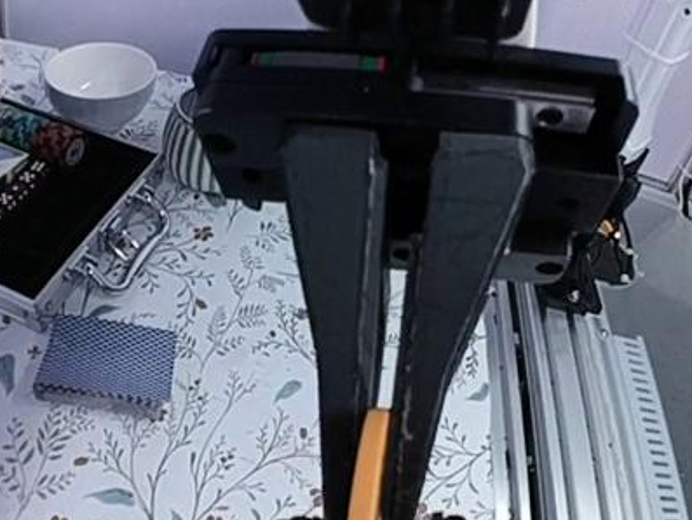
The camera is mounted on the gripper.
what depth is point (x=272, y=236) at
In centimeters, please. 52.4 cm
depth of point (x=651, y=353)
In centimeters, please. 52.5 cm
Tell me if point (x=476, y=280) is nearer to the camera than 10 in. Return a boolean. true
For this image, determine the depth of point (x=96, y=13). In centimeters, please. 70.8 cm
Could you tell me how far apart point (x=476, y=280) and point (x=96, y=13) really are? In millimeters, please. 775 mm
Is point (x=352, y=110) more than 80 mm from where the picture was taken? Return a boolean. true
